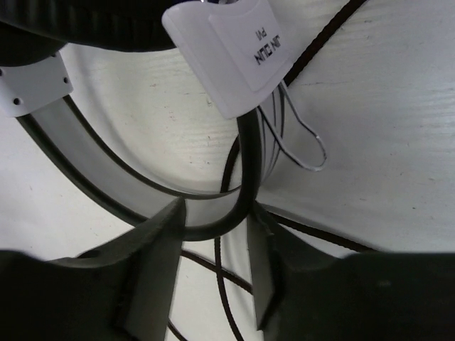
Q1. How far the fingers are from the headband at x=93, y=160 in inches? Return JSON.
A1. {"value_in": 3.5}

